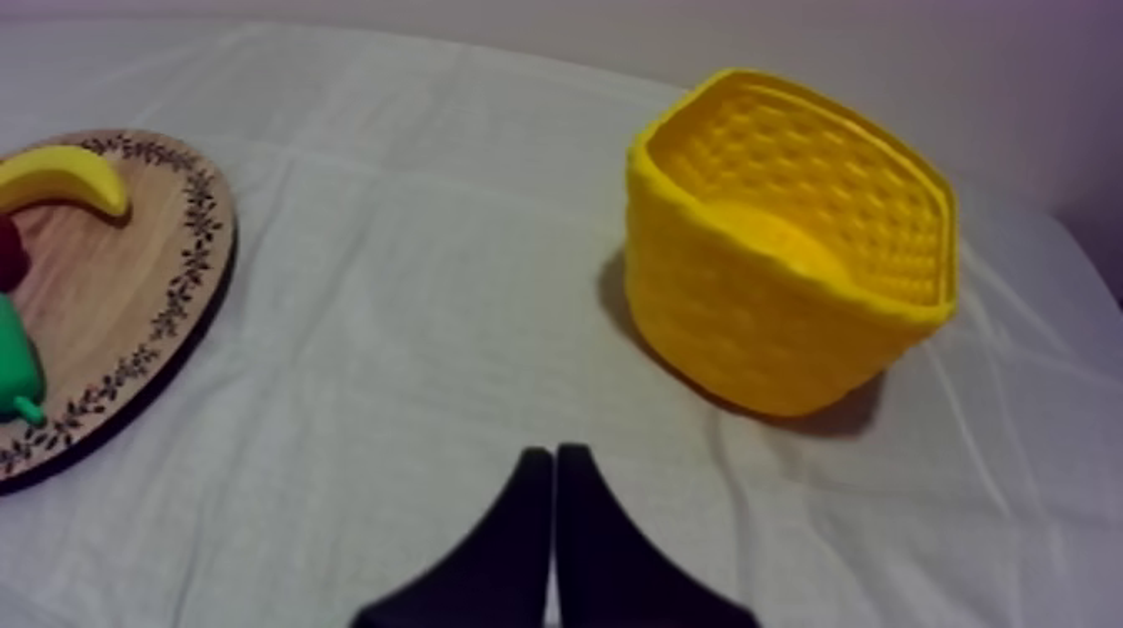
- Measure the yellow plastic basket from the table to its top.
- approx. 4.0 in
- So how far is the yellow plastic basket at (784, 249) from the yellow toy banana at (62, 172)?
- approx. 19.6 in
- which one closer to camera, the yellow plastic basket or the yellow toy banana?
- the yellow toy banana
